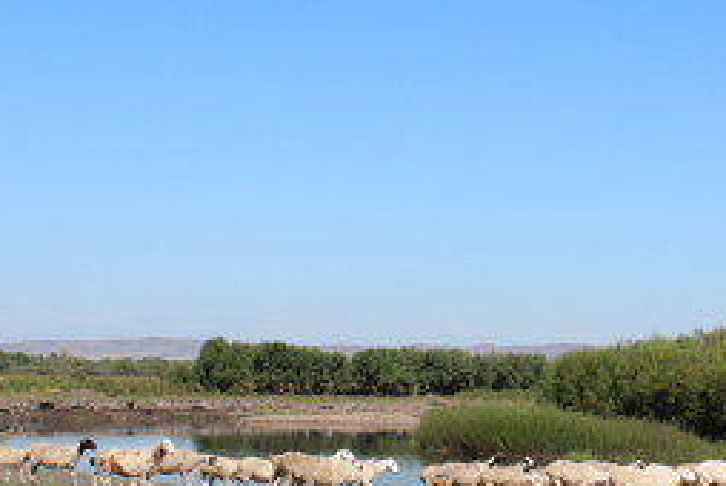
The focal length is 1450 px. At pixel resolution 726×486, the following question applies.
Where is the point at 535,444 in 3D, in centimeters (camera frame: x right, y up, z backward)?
(758, -885, -6295)

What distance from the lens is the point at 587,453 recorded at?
5881cm

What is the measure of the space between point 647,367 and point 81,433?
103 ft

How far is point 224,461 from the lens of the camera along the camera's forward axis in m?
31.3

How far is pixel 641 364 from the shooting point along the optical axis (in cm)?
7550

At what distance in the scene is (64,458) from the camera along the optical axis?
31.9 meters

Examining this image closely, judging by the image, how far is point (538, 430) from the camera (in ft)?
207

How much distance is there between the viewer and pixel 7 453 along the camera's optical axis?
31.8 m

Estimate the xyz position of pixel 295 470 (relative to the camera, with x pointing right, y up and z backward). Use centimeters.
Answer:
(-130, -448, -2867)

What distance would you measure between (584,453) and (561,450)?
264cm

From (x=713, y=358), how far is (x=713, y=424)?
11.6ft

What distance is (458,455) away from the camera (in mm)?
66620

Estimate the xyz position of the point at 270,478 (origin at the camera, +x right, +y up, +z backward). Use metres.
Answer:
(-1.91, -4.90, -30.27)

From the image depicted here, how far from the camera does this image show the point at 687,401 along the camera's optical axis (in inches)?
2832

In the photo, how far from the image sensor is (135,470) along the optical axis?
2807cm
